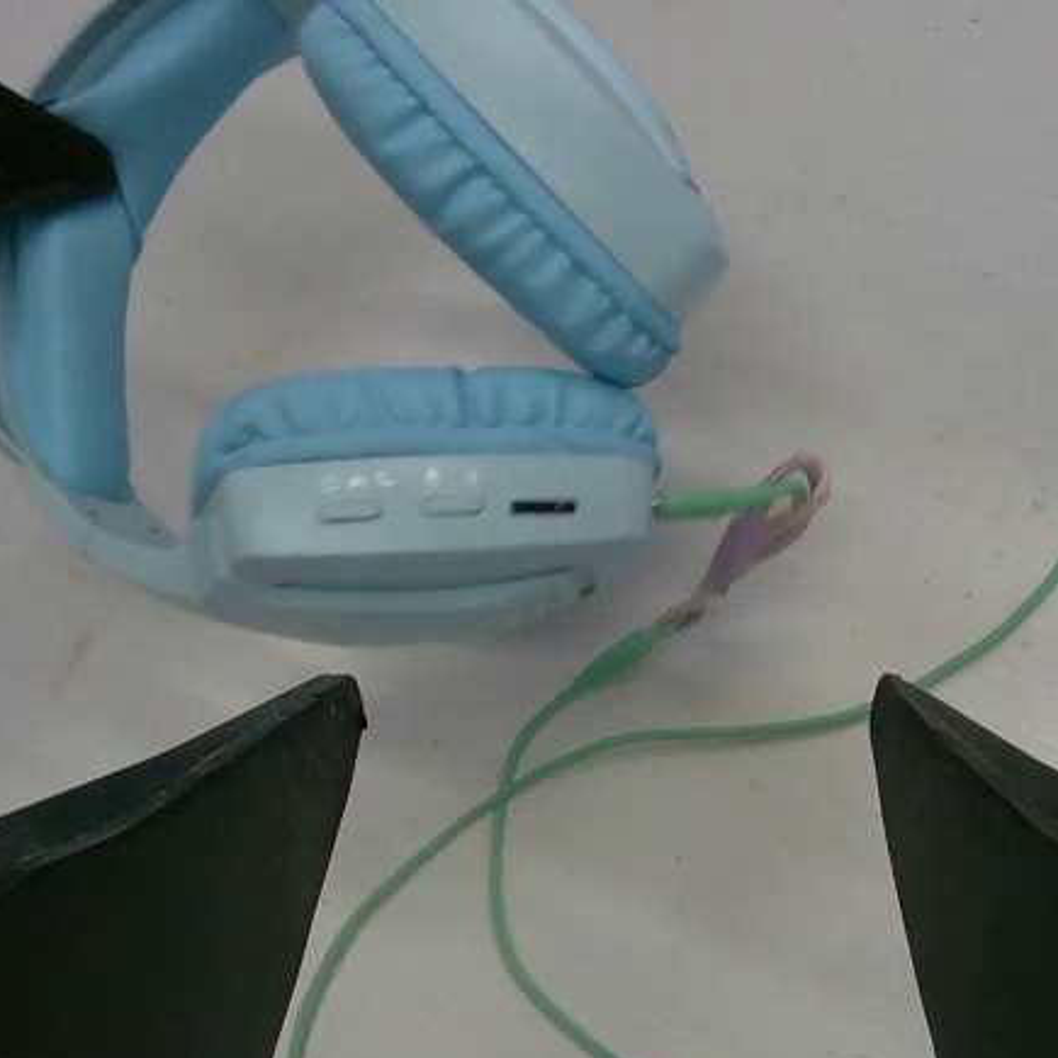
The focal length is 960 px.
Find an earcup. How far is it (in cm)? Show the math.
Location: (400, 110)
Opposite edges: (440, 234), (519, 158)
Apparent size = √((519 - 440)² + (234 - 158)²) = 110 px
Real size ≈ 2.1 cm
Distance from the camera = focal length · real size / apparent size = 960 · 2.1 / 110 = 18.3 cm
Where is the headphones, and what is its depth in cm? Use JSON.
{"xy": [373, 504], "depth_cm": 19.0}
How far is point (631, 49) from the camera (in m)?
0.426
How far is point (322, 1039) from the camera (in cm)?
30.9
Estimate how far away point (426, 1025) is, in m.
0.302
